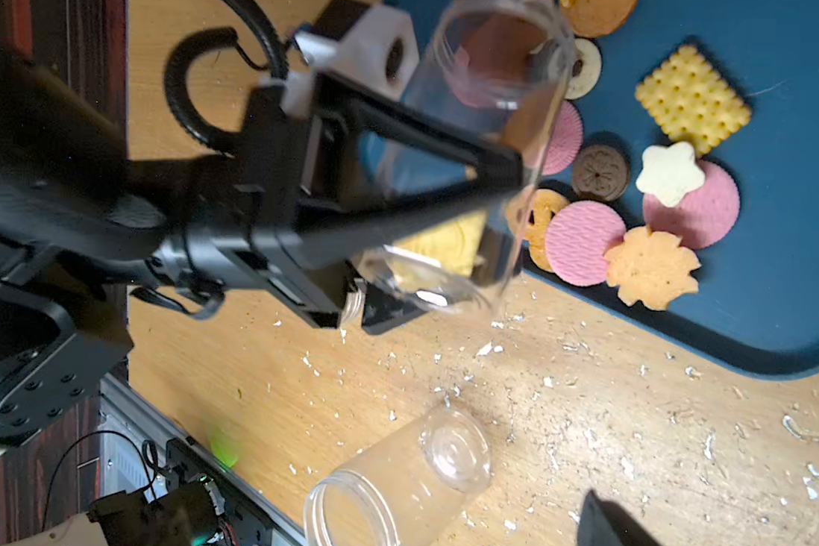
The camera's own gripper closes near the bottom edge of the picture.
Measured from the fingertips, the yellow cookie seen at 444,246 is 10 centimetres away.
